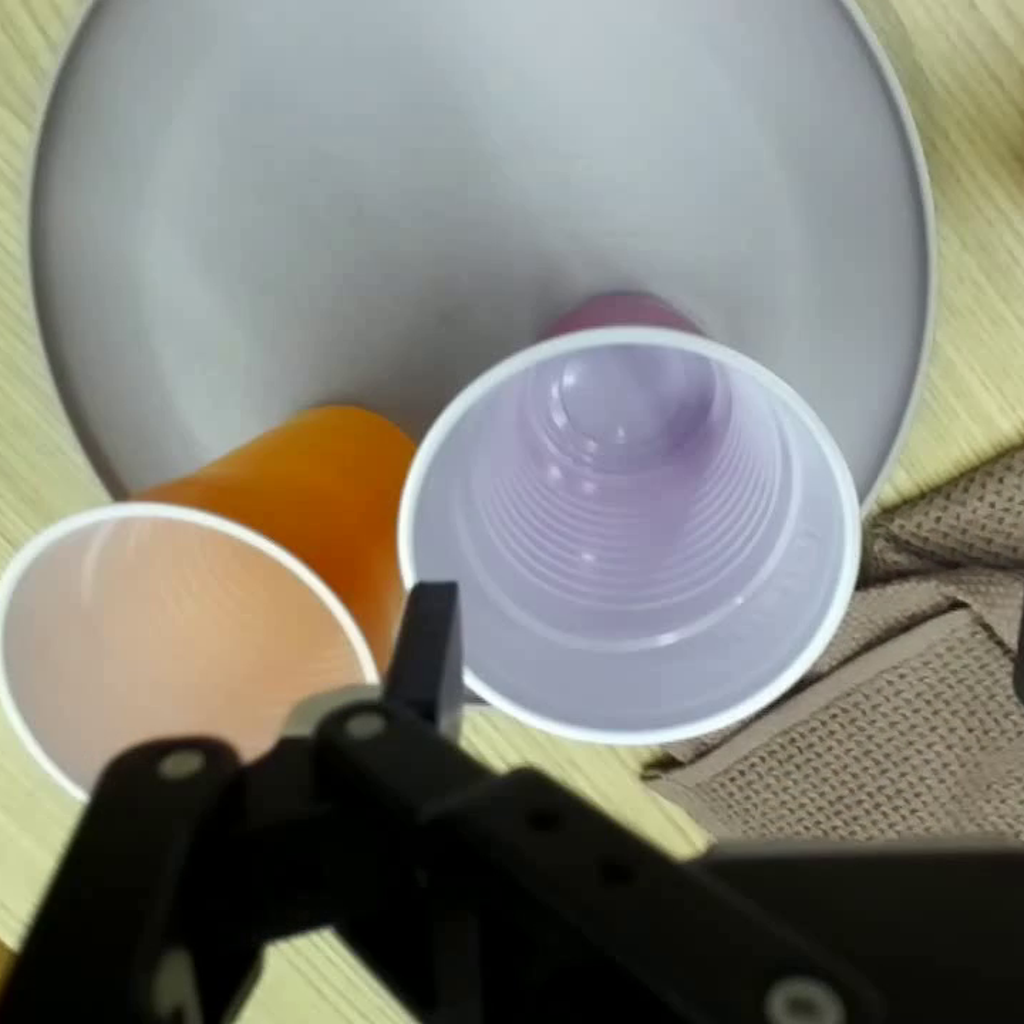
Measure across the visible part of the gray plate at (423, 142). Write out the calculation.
Actual size ≈ 26.3 cm
Edge pixels: (29, 247), (932, 249)
Size in pixels = √((932 − 29)² + (249 − 247)²) = 903 px
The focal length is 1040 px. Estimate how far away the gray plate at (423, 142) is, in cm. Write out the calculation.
Depth = focal length × actual size ÷ size in pixels = 1040 × 26.3 ÷ 903 = 30.3 cm
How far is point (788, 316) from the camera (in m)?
0.30
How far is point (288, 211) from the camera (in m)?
0.30
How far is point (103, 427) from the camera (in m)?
0.33
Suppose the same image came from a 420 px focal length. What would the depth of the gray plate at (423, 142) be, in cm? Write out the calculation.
Depth = focal length × actual size ÷ size in pixels = 420 × 26.3 ÷ 903 = 12.2 cm
